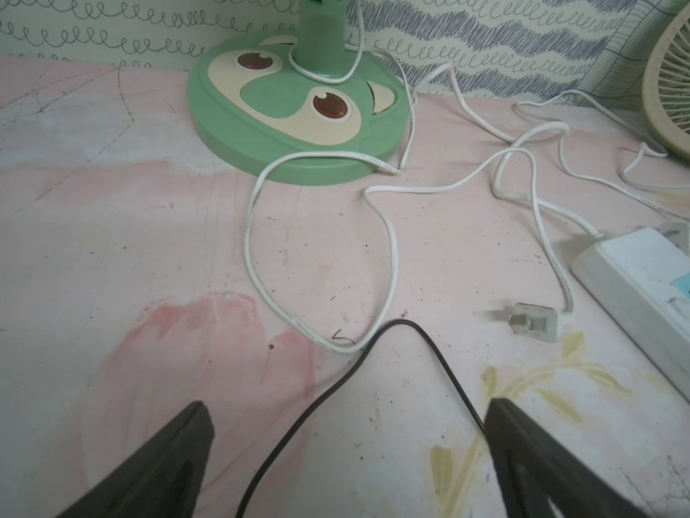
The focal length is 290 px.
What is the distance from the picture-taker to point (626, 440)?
16.4 centimetres

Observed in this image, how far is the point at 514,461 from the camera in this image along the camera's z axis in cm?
8.4

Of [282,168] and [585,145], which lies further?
[585,145]

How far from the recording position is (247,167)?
0.814 feet

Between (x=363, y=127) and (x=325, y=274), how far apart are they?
14.6 cm

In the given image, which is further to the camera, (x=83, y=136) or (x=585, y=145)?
(x=585, y=145)

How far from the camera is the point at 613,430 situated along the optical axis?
16.6 cm

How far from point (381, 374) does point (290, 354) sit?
54 millimetres

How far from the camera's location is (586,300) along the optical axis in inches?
8.56

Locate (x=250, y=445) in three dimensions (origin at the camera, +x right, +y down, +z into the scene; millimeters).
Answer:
(-46, 84, 143)

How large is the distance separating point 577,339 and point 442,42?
13.67 inches

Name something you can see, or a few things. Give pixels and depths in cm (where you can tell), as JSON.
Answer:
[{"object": "black cable", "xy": [330, 390]}, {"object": "strip", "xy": [675, 309], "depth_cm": 18.7}]

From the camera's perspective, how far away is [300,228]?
0.732 ft

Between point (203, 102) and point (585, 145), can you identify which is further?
point (585, 145)

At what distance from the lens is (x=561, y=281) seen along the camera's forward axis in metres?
0.224

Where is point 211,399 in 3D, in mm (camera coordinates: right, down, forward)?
(-69, 68, 152)

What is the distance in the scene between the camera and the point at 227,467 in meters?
0.137

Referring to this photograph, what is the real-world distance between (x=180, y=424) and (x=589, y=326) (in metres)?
0.252
